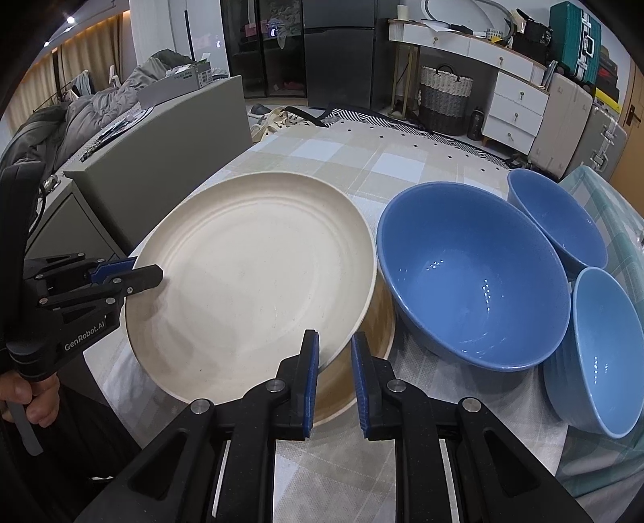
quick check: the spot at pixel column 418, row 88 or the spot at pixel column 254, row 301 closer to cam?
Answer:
the spot at pixel column 254, row 301
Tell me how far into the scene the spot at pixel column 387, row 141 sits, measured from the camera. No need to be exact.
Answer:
408 millimeters
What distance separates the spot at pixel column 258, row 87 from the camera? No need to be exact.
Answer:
1516 millimeters
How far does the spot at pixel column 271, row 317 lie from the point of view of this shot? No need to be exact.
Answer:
161 millimeters
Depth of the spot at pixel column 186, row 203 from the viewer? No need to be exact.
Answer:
185 millimeters
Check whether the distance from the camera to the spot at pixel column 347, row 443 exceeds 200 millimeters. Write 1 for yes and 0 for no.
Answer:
0
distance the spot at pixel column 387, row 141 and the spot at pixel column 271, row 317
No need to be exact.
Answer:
404 millimeters
